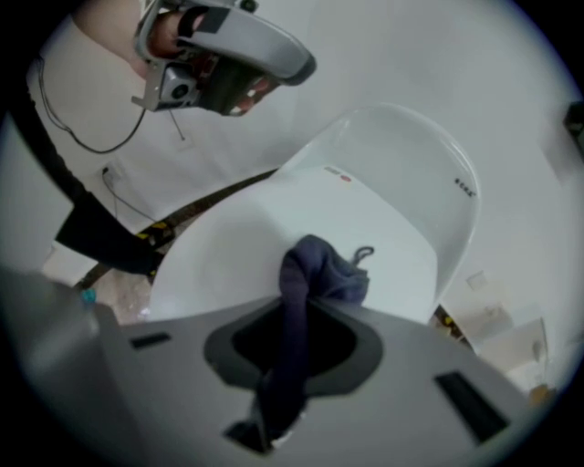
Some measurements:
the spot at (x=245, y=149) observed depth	63.4 centimeters
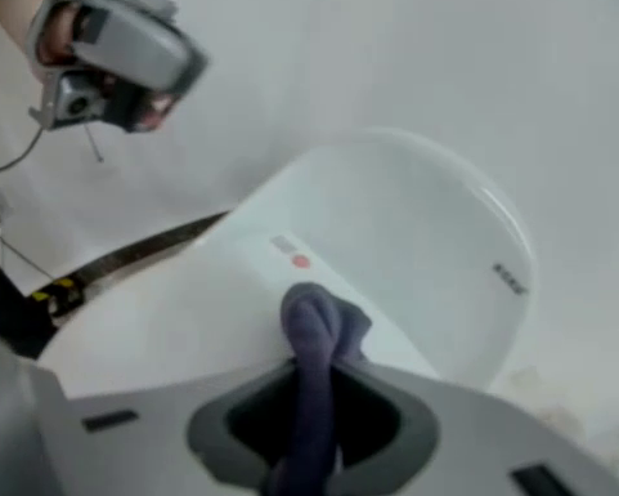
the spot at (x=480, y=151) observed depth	33.4 centimeters
